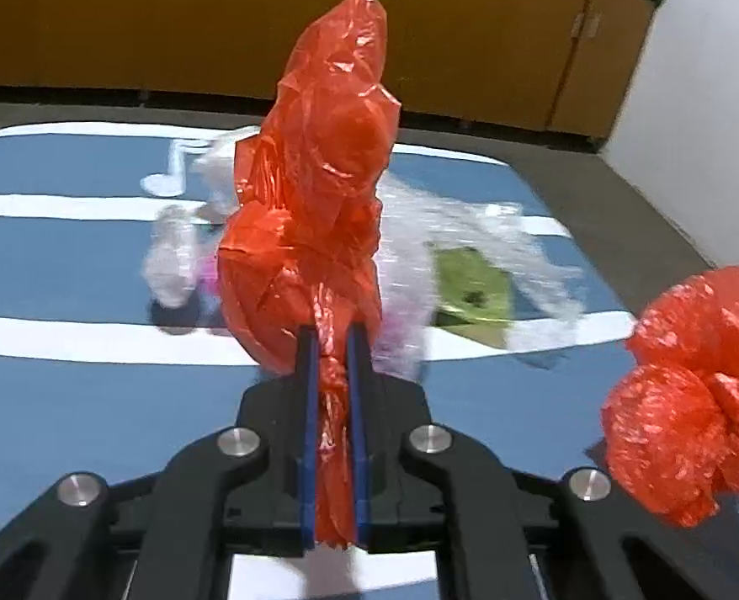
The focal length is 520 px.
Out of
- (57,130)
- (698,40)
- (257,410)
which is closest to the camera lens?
(257,410)

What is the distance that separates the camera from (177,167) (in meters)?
0.410

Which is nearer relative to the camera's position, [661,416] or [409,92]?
[661,416]

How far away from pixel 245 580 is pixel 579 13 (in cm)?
203.5

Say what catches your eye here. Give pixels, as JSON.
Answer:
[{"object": "crushed clear bottle", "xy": [174, 259]}]

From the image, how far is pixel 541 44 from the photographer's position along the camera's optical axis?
5.520 feet

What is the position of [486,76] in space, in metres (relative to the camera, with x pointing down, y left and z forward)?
(-0.805, -0.444, 1.736)

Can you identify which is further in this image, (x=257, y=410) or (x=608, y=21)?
(x=608, y=21)

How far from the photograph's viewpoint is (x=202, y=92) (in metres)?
1.550

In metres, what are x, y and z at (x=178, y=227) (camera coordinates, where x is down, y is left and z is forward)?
(-0.040, 0.110, 0.282)

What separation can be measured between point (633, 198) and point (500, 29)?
85.7 centimetres

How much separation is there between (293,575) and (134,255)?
227 mm

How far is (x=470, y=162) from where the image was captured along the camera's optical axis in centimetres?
54.6

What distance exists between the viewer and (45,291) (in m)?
0.273

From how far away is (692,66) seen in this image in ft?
5.100

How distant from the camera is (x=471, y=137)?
1.884m

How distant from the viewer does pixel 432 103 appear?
1.775 meters

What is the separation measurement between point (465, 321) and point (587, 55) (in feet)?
6.172
